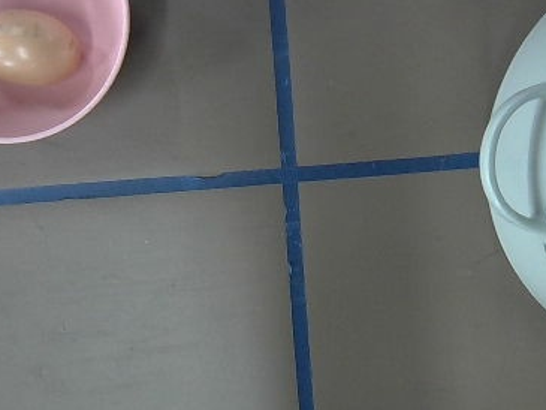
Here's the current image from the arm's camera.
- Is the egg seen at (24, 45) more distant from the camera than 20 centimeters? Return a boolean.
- true
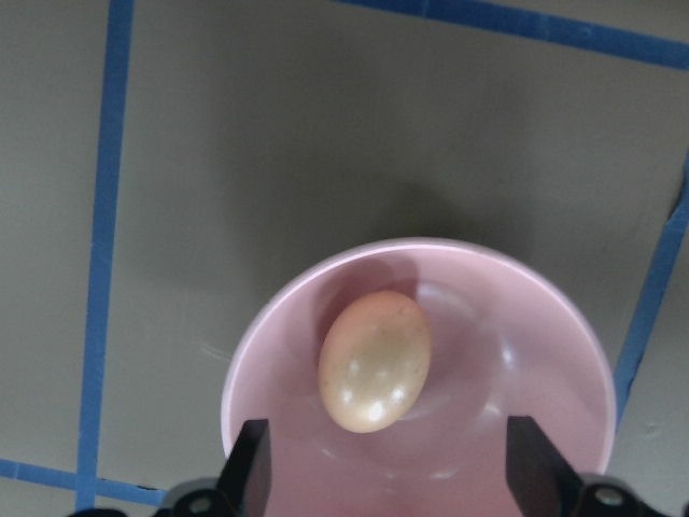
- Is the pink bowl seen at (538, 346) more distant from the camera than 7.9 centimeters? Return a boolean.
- true
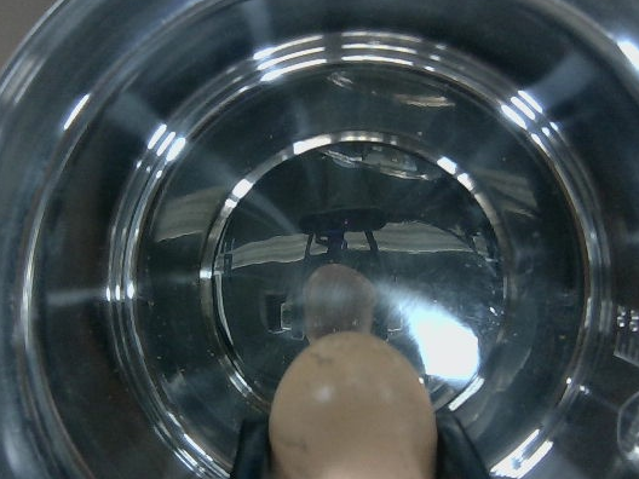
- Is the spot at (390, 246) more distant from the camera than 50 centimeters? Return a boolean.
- false
